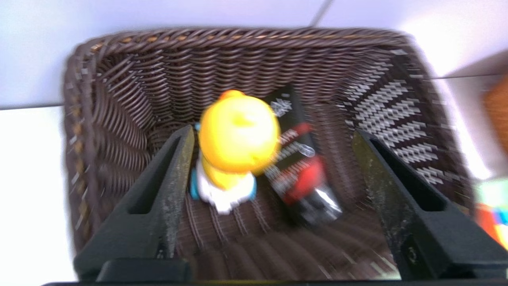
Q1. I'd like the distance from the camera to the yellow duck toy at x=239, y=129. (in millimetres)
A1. 144 millimetres

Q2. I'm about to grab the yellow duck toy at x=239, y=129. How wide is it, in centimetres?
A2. 4.6 centimetres

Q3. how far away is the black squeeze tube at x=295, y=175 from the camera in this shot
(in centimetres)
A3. 22.7 centimetres

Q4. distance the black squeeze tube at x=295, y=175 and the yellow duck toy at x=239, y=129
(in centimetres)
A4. 10.1 centimetres

